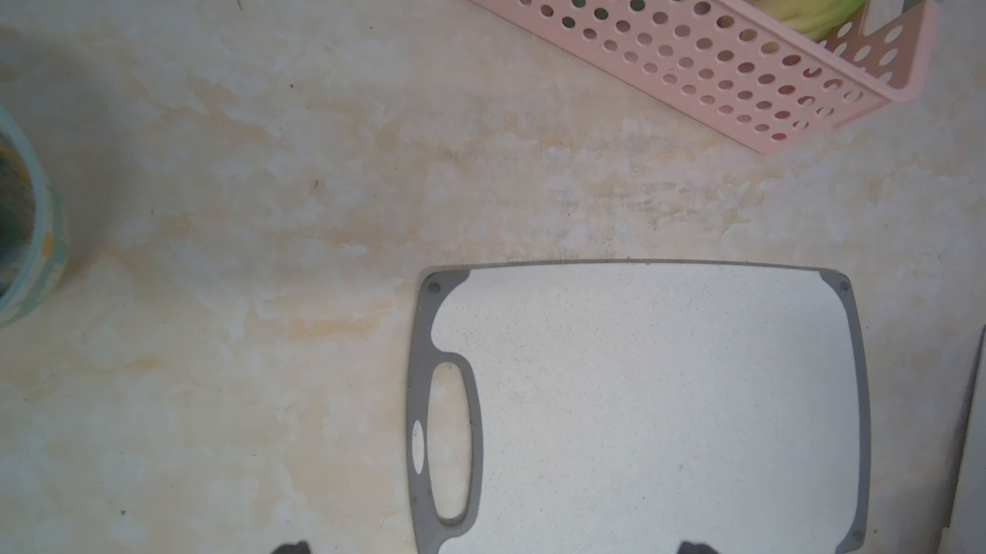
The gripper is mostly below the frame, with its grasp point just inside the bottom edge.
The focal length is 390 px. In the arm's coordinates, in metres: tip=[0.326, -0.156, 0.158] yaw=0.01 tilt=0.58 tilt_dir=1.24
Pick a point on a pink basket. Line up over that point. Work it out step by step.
Pink basket: pixel (656, 25)
Where the gripper would land: (424, 431)
Gap right in the picture ≈ 0.120 m
Gap up in the picture ≈ 0.213 m
Picture right, in the arm's axes = (cos(yaw), sin(yaw)) = (cos(0.01), sin(0.01)) = (1.000, 0.010)
Picture up, in the arm's axes = (-sin(yaw), cos(yaw)) = (-0.010, 1.000)
Move = gap right × picture right + gap up × picture up = 0.120 × (1.000, 0.010) + 0.213 × (-0.010, 1.000) = (0.118, 0.214) m
Goal = tip + move = (0.326, -0.156) + (0.118, 0.214) = (0.444, 0.058) m
Length of the move = √(0.118² + 0.214²) = 0.244 m
Lined up to begin with (within 0.02 m)? 0.244 ≥ 0.02, so no
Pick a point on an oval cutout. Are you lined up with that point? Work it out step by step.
Oval cutout: pixel (447, 423)
Where the gripper would land: (424, 431)
Gap right in the picture ≈ 0.013 m
Gap up in the picture ≈ 0.004 m
Picture right, in the arm's axes = (cos(yaw), sin(yaw)) = (cos(0.01), sin(0.01)) = (1.000, 0.010)
Picture up, in the arm's axes = (-sin(yaw), cos(yaw)) = (-0.010, 1.000)
Move = gap right × picture right + gap up × picture up = 0.013 × (1.000, 0.010) + 0.004 × (-0.010, 1.000) = (0.013, 0.004) m
Goal = tip + move = (0.326, -0.156) + (0.013, 0.004) = (0.339, -0.152) m
Length of the move = √(0.013² + 0.004²) = 0.014 m
Lined up (within 0.02 m)? 0.014 < 0.02, so yes
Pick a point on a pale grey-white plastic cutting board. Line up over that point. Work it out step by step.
Pale grey-white plastic cutting board: pixel (667, 387)
Where the gripper would land: (424, 431)
Gap right in the picture ≈ 0.163 m
Gap up in the picture ≈ 0.021 m
Picture right, in the arm's axes = (cos(yaw), sin(yaw)) = (cos(0.01), sin(0.01)) = (1.000, 0.010)
Picture up, in the arm's axes = (-sin(yaw), cos(yaw)) = (-0.010, 1.000)
Move = gap right × picture right + gap up × picture up = 0.163 × (1.000, 0.010) + 0.021 × (-0.010, 1.000) = (0.163, 0.023) m
Goal = tip + move = (0.326, -0.156) + (0.163, 0.023) = (0.489, -0.133) m
Length of the move = √(0.163² + 0.023²) = 0.165 m
Lined up to begin with (within 0.02 m)? 0.165 ≥ 0.02, so no
